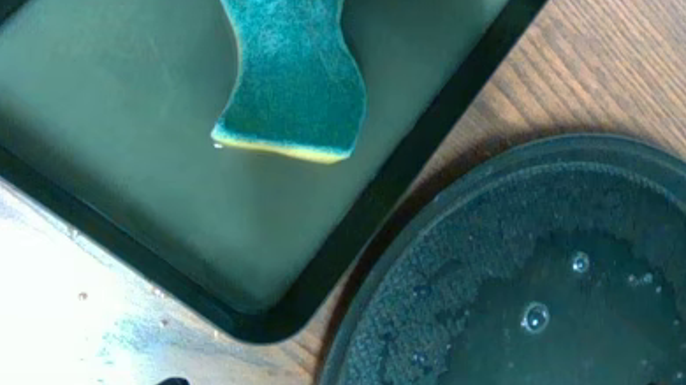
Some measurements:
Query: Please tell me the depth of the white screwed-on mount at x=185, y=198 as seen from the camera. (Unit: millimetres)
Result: I can't see the white screwed-on mount here.
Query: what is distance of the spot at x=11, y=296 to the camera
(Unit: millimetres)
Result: 265 mm
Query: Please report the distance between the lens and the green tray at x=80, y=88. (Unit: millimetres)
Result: 272 mm
